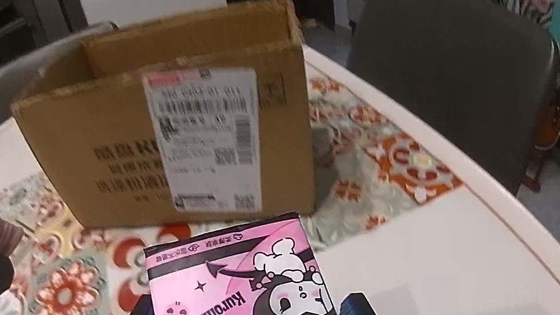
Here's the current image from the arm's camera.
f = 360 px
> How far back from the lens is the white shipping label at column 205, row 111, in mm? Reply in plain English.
Relative to the camera, the white shipping label at column 205, row 111 sits at a depth of 228 millimetres.
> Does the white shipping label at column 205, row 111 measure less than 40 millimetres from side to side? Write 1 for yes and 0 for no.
0
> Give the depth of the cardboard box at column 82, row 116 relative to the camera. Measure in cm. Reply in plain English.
Measured from the camera, the cardboard box at column 82, row 116 is 23.3 centimetres away.
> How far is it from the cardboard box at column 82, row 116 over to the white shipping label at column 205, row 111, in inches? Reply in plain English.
From the cardboard box at column 82, row 116 to the white shipping label at column 205, row 111 it is 3.6 inches.
